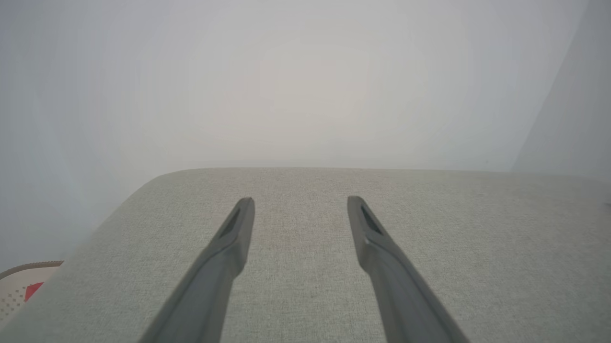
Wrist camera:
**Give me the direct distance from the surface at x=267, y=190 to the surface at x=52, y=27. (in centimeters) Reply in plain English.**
The 3D distance between the surface at x=267, y=190 and the surface at x=52, y=27 comes to 61.1 cm.

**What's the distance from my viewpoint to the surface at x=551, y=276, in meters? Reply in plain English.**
Along the camera's viewing axis, the surface at x=551, y=276 is 0.259 m out.

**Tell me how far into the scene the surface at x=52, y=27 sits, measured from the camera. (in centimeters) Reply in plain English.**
The camera sees the surface at x=52, y=27 at a depth of 47.0 cm.

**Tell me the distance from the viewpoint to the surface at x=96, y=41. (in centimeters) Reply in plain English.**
The estimated depth of the surface at x=96, y=41 from the camera is 49.5 cm.

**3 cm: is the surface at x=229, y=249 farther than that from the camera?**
Yes.

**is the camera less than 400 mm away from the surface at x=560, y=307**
Yes.

